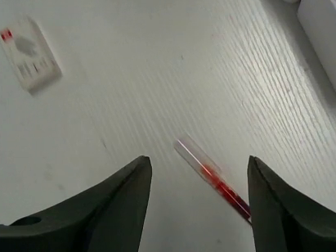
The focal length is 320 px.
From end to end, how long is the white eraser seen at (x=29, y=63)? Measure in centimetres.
It's about 5.8 centimetres long.
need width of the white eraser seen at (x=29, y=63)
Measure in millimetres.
Probably around 33 millimetres.
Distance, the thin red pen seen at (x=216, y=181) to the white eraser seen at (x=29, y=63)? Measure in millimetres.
Approximately 181 millimetres.
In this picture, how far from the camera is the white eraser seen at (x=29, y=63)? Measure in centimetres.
Approximately 26.1 centimetres.
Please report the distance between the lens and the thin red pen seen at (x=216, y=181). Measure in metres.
I'd say 0.259 metres.
